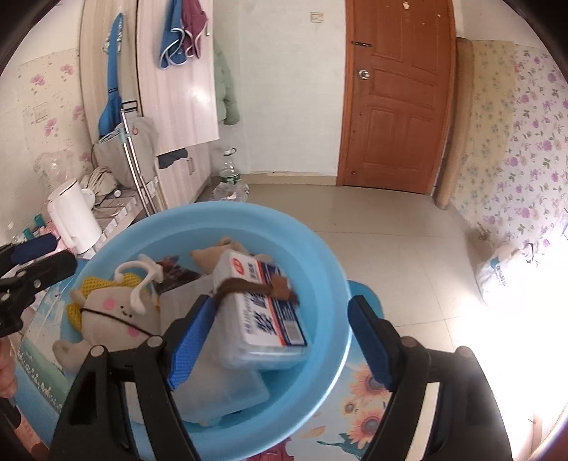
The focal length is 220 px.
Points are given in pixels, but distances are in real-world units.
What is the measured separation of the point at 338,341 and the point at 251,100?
5.013ft

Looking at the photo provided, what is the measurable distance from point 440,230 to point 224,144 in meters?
1.663

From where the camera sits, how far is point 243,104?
4.151 ft

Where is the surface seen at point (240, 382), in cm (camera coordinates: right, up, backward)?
(-2.4, -8.2, -10.4)

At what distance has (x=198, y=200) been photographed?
1.477 m

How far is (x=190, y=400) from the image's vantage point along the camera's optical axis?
9.6 cm

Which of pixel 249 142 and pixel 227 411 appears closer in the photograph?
pixel 227 411

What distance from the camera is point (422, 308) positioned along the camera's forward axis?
800 mm

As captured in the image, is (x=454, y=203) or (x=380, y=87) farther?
(x=454, y=203)

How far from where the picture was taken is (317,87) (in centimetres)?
116.6

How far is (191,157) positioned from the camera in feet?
3.958

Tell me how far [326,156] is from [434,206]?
0.987 m

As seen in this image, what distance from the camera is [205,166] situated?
1477mm

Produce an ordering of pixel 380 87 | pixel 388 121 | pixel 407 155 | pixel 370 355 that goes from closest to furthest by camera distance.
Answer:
pixel 370 355 < pixel 380 87 < pixel 388 121 < pixel 407 155

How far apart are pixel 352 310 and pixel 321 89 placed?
149.9cm

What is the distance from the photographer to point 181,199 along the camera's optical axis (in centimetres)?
118.1

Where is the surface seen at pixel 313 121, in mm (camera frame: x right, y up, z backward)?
(219, 810, -1334)

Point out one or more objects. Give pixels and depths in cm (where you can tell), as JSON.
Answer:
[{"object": "brown hair tie", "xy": [248, 287]}, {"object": "clear plastic box", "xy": [262, 312]}, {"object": "pale plush toy", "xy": [113, 315], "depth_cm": 12.3}, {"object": "blue basin", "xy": [248, 212], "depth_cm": 23.6}]
